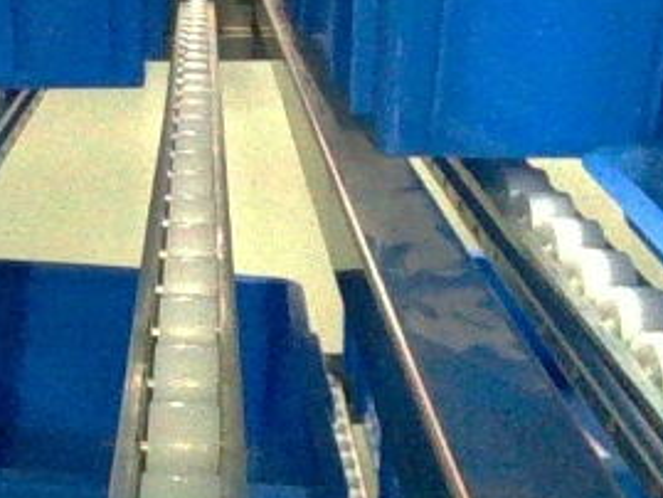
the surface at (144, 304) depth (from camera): 0.39 m
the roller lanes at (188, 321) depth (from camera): 0.37 m
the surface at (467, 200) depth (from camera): 0.53 m
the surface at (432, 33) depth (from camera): 0.44 m
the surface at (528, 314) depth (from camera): 0.46 m
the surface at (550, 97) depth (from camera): 0.46 m
